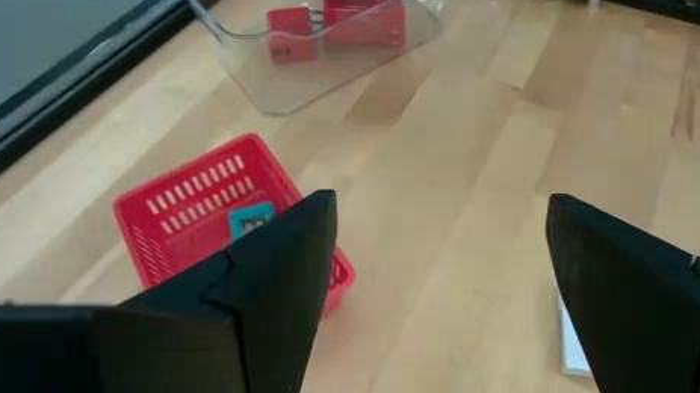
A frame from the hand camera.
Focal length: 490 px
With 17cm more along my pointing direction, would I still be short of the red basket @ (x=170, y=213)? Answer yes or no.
yes
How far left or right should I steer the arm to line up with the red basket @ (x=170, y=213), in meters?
0.183m to the left
